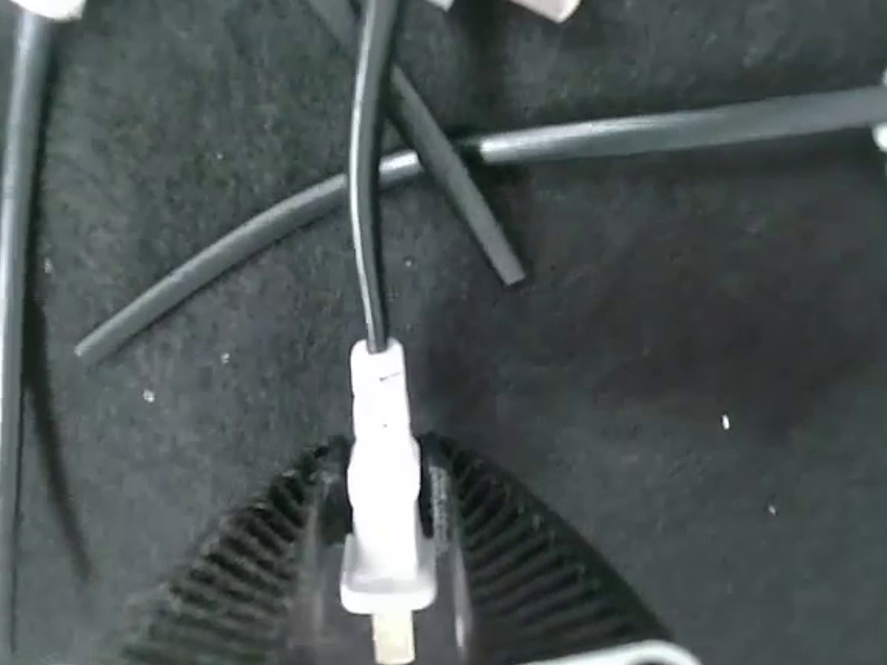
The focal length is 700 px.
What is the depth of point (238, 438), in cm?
14.1
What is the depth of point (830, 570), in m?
0.15
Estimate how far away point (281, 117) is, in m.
0.11
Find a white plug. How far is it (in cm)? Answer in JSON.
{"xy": [389, 558], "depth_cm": 11.8}
